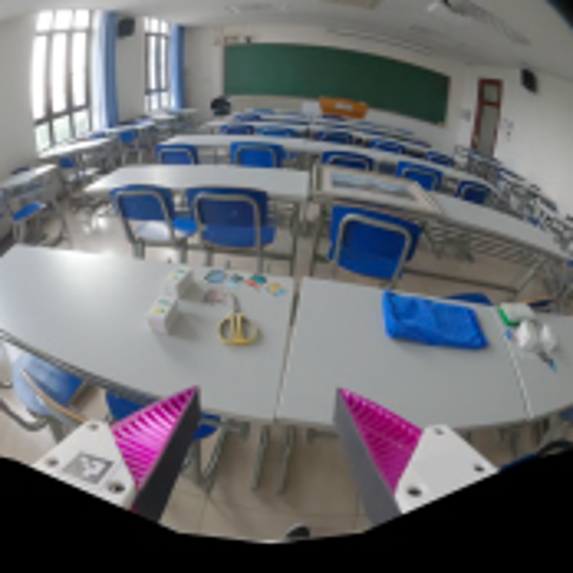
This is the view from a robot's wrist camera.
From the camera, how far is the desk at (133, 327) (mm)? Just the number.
582
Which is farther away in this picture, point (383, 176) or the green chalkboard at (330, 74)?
green chalkboard at (330, 74)
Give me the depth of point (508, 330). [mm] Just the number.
646
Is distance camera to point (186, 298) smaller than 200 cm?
Yep
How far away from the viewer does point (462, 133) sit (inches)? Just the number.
207.5
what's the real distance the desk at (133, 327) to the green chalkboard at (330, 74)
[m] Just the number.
6.748
